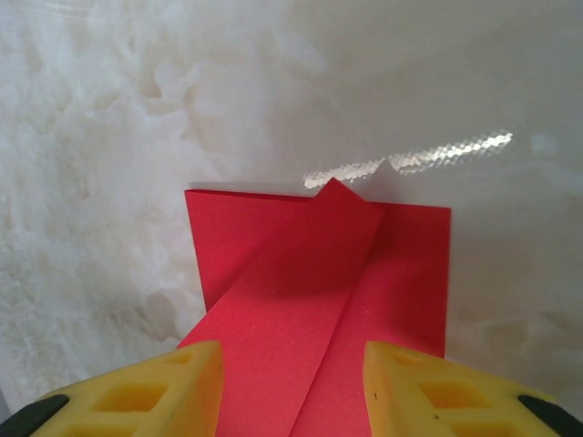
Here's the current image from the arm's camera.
Q: Tell me if the spot at pixel [180, 374] is farther away than the paper @ [318, 291]. Return a boolean.
A: false
Q: Estimate how far the spot at pixel [416, 65] lies from the paper @ [318, 291] in the physical scene. A rough figure will do.
A: ~7 centimetres
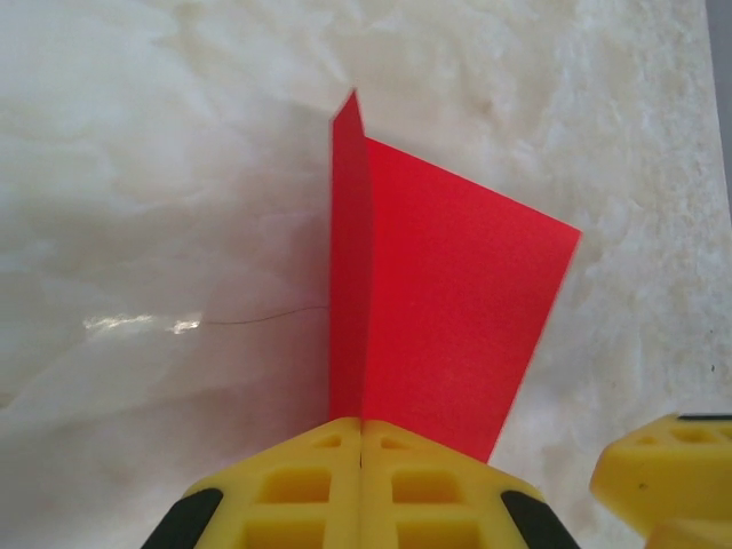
Q: Tell me if the spot at pixel [564, 329] is farther away than the spot at pixel [224, 365]. Return a boolean.
A: true
Q: Estimate how far the spot at pixel [504, 88] lies from the spot at pixel [708, 176] in the physical scene. A rough figure will do.
A: ~31 centimetres
